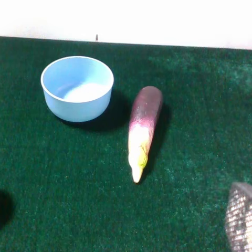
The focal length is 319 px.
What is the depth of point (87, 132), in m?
0.505
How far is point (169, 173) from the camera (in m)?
0.460
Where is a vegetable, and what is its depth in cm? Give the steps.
Position in the image: (143, 128)
Opposite edges: (128, 130), (152, 137)
Size in pixels = √((152 - 128)² + (137 - 130)²) = 25 px
Real size ≈ 3.6 cm
Distance = focal length × real size / size in pixels = 319 × 3.6 / 25 = 45.9 cm
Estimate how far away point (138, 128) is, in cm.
47.0
